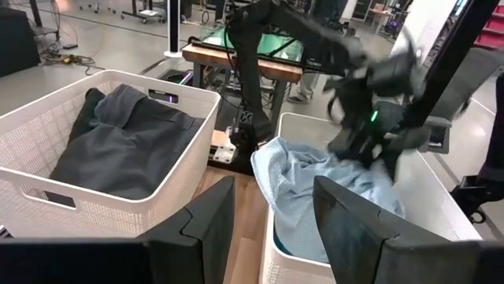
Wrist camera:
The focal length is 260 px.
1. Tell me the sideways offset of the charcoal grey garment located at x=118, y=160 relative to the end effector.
left: 25.6 centimetres
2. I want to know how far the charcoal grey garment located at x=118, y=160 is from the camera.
approximately 45.9 centimetres
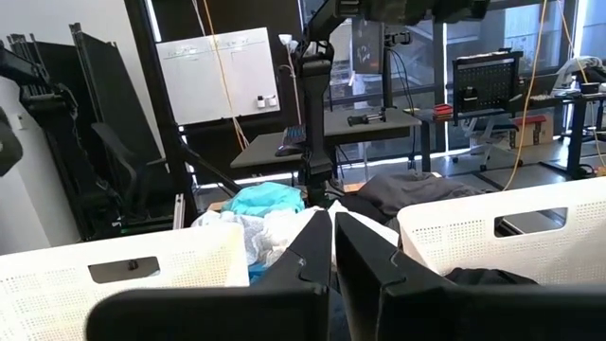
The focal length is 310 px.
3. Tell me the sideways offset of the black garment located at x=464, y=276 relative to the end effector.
right: 16.7 centimetres
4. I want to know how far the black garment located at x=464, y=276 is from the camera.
approximately 34.3 centimetres
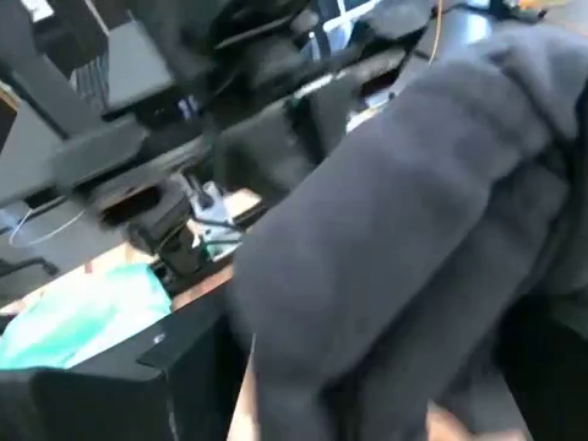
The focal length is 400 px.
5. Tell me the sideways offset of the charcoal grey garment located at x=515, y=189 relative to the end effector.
right: 2.5 centimetres
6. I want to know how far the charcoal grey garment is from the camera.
approximately 7.7 centimetres
